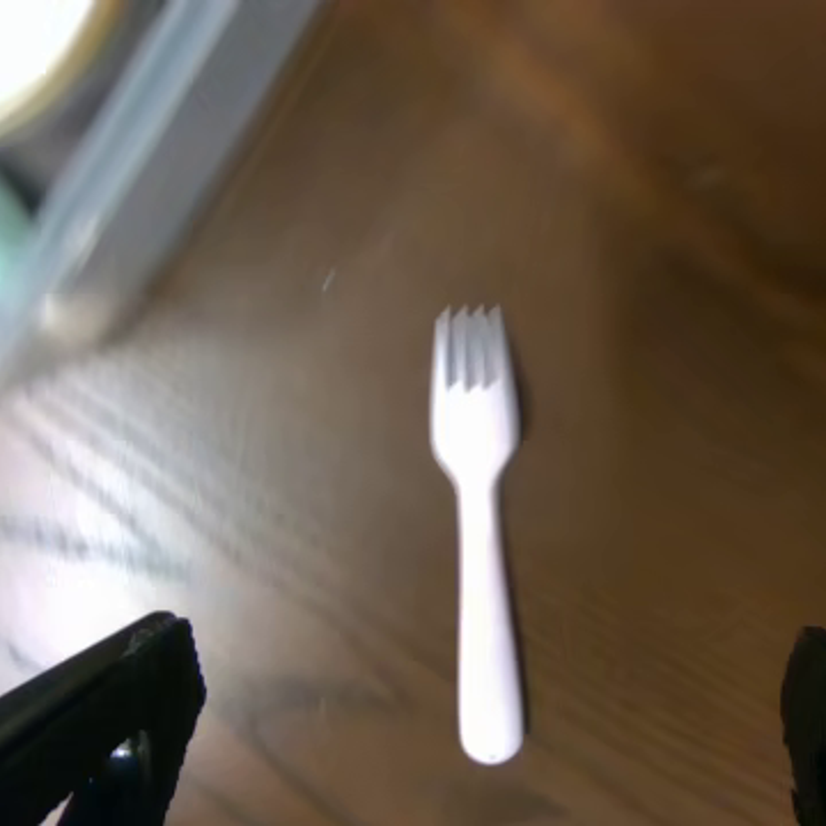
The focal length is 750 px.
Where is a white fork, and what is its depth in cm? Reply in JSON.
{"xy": [473, 393], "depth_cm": 23.5}
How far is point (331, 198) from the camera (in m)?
0.23
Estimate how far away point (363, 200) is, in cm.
23.1
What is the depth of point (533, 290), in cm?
23.9
